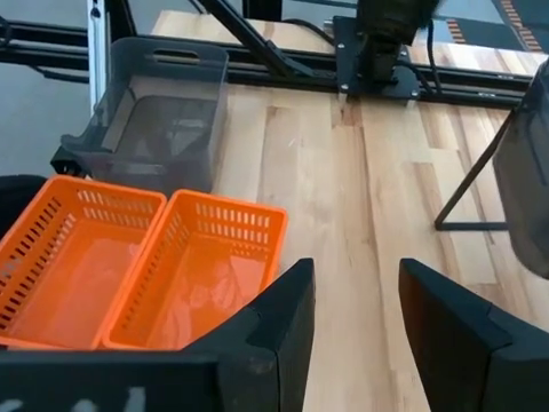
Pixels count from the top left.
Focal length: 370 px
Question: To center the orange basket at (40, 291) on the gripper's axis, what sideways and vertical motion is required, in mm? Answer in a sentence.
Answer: The in-plane displacement from the gripper axis to the orange basket at (40, 291) amounts to 276 mm left and 137 mm down.

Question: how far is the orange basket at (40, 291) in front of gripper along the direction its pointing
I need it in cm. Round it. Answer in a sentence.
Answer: The forward offset of the orange basket at (40, 291) from the gripper's fingertips along the gripper's pointing direction is 20 cm.

